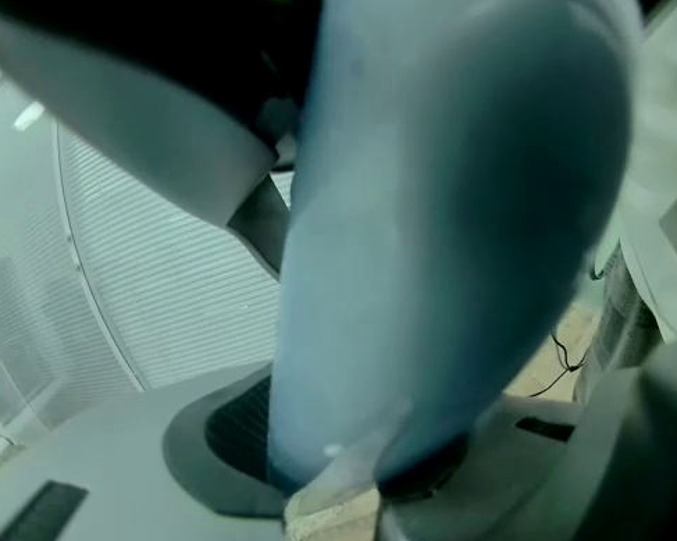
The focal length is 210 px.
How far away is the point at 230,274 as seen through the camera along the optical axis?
2.107ft

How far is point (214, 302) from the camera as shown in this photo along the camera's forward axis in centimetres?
64.5

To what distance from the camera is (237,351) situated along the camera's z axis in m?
0.71

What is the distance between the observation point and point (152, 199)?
1.651ft

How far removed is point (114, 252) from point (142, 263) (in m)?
0.12

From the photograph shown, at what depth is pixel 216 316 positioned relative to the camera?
2.155 feet

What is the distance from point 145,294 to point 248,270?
0.40m

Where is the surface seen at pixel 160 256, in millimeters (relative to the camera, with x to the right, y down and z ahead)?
(-591, -40, 552)

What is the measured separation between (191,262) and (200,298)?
13.1cm

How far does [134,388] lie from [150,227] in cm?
73.2

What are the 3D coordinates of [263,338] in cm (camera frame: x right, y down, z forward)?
(-27.3, 25.7, 72.9)

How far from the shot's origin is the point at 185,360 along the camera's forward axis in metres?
0.66

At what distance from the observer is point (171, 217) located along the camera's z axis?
54.0 centimetres

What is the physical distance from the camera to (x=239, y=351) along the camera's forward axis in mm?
712
